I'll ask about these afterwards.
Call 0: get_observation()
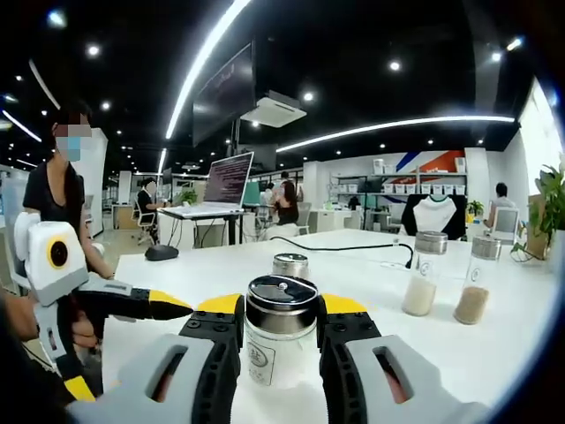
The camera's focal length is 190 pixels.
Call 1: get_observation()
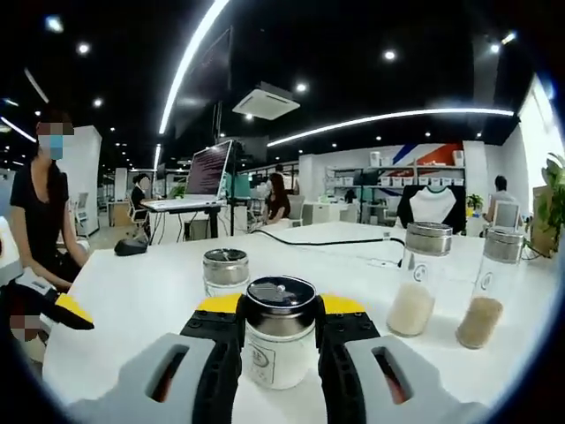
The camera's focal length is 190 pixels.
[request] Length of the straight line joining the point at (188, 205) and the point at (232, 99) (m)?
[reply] The point at (188, 205) and the point at (232, 99) sit about 3.41m from each other.
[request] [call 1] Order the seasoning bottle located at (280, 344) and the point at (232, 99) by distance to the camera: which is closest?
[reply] In the comparison between the seasoning bottle located at (280, 344) and the point at (232, 99), the closer to the camera is the seasoning bottle located at (280, 344).
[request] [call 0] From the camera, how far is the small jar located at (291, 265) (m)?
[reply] From where the picture was taken, the small jar located at (291, 265) is about 0.21m away.
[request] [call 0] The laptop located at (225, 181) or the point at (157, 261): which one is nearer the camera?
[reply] Between the laptop located at (225, 181) and the point at (157, 261), the one closer to the camera is the point at (157, 261).
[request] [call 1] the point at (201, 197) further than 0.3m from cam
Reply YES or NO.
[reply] YES.
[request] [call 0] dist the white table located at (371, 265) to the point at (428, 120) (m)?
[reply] In the real scene, the white table located at (371, 265) and the point at (428, 120) are separated by 3.60m, point to point.
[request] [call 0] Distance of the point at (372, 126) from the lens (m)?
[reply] The distance from the camera to the point at (372, 126) is 3.19m.
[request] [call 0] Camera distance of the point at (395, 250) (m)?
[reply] The point at (395, 250) has a depth from the camera of 0.57m.
